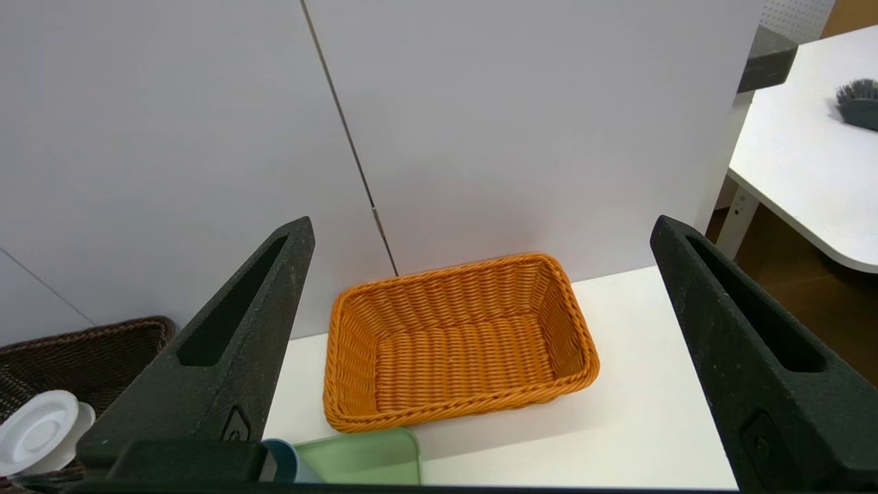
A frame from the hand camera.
Query: Tell me how far into the scene the dark basket at pixel (86,362) sits, measured from the camera. Answer in centimetres. A rough figure will do.
Result: 60
Query: Longest visible extent of the orange basket at pixel (461,338)? Answer in centimetres. A rough figure will do.
Result: 30
Query: Depth of the orange basket at pixel (461,338) from the viewer? Answer in centimetres. A rough figure will do.
Result: 61
